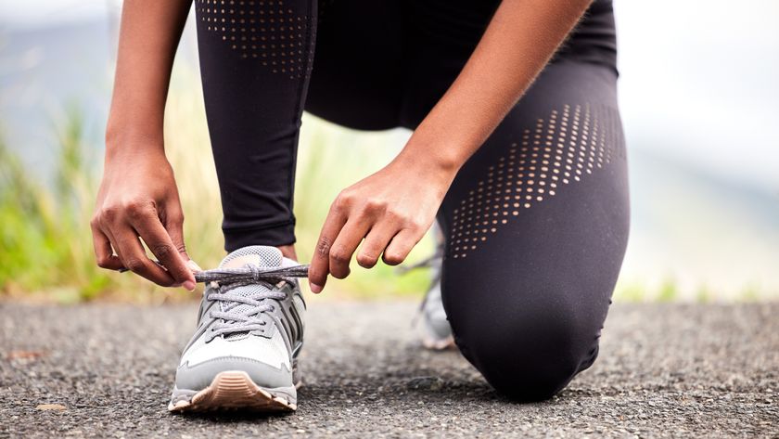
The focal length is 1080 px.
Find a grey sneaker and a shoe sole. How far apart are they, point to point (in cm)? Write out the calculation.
Grey sneaker: pixel (244, 337), depth ≈ 90.8 cm
Shoe sole: pixel (234, 396), depth ≈ 86.6 cm
Offset in the image plane ≈ 4.3 cm
Depth offset = 90.8 - 86.6 = 4.2 cm
Straight-line distance = sqrt(offset in the image plane^2 + depth offset^2) = sqrt(4.3^2 + 4.2^2) = 6.0 cm
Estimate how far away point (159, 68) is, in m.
0.962
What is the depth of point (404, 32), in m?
1.162
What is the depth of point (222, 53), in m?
0.955
